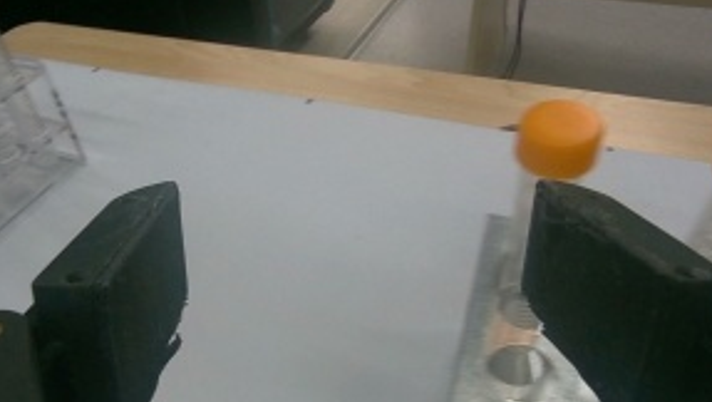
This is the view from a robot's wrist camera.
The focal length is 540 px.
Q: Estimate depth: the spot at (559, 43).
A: 1883 millimetres.
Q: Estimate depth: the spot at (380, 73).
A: 463 millimetres.
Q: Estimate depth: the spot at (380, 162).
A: 337 millimetres.
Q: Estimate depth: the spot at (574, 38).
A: 1910 millimetres.
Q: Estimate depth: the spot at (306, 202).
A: 312 millimetres.
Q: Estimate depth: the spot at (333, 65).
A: 476 millimetres.
